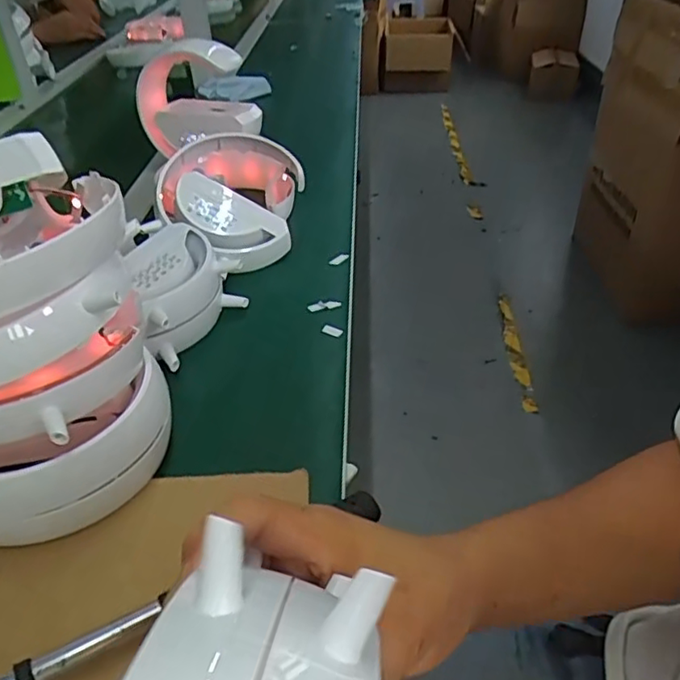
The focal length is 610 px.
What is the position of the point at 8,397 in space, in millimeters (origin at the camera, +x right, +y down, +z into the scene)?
(-182, 32, 333)

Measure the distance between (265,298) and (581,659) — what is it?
0.374 meters

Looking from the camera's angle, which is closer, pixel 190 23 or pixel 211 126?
pixel 211 126

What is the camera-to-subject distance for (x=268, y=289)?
0.571 meters

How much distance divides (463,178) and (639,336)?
3.829ft

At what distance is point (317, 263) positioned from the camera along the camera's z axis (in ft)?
2.015

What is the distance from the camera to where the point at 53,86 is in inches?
50.44

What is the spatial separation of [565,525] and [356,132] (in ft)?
2.528

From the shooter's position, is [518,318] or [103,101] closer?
[103,101]

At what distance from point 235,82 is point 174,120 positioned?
0.387 m

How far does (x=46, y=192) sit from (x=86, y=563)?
0.239 metres

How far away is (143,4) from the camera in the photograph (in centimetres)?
228.7

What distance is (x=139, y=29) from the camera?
5.247 feet

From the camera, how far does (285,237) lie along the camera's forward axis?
60.3cm

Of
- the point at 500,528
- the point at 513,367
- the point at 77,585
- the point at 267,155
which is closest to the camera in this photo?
the point at 500,528

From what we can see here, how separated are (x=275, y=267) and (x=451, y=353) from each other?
108.8 centimetres

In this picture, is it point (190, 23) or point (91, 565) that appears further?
point (190, 23)

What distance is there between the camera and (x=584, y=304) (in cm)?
156.2

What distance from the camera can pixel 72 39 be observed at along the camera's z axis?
163.1cm

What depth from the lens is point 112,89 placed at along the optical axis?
1.383 m

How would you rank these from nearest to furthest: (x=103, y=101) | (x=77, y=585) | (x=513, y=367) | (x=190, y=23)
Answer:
1. (x=77, y=585)
2. (x=190, y=23)
3. (x=103, y=101)
4. (x=513, y=367)

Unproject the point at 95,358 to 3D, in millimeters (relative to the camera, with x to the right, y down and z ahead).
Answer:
(-145, 11, 359)

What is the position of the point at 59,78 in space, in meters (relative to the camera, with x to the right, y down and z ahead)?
(-0.596, -0.555, 1.287)
